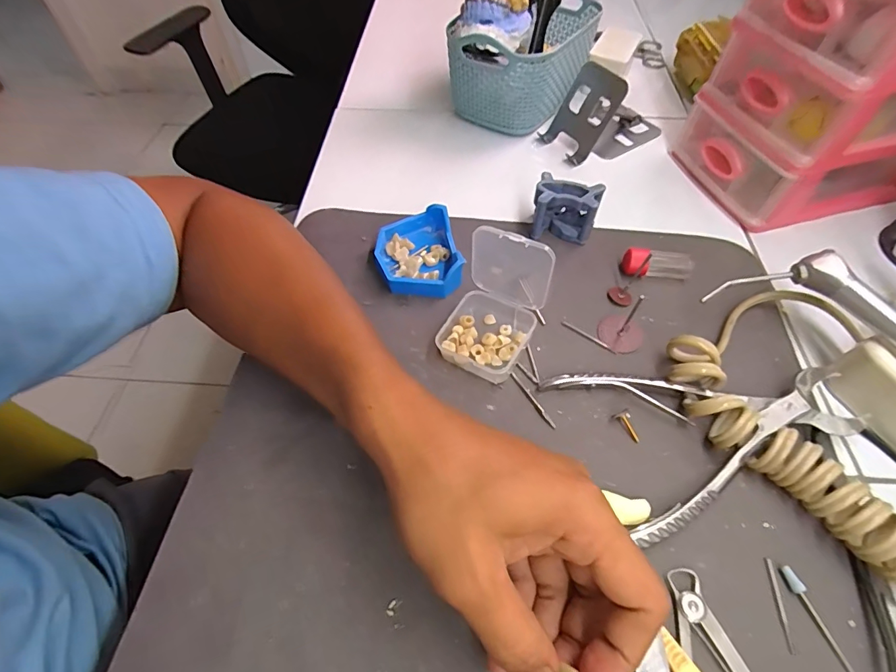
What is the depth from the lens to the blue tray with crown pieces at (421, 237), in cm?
35.9
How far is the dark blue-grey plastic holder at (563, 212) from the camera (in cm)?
37.4
